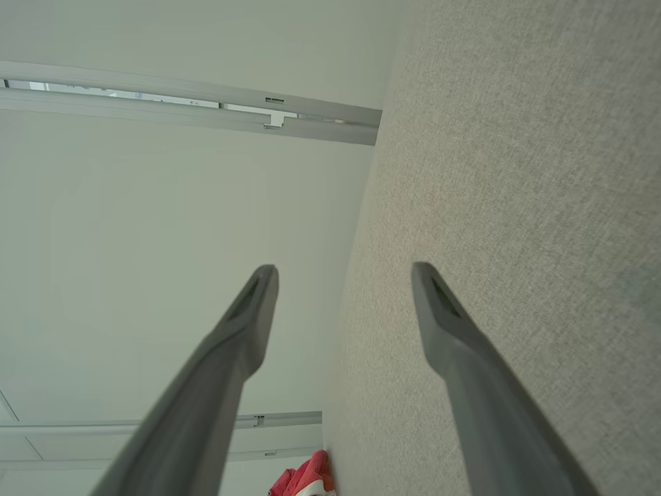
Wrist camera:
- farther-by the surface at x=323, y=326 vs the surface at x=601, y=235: 88.8 cm
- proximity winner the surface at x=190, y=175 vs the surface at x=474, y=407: the surface at x=474, y=407
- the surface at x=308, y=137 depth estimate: 71.8 cm
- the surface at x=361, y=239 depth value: 44.2 cm
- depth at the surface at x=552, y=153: 14.7 cm
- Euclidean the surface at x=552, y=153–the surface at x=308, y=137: 61.9 cm
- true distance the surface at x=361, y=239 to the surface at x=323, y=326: 62.5 cm
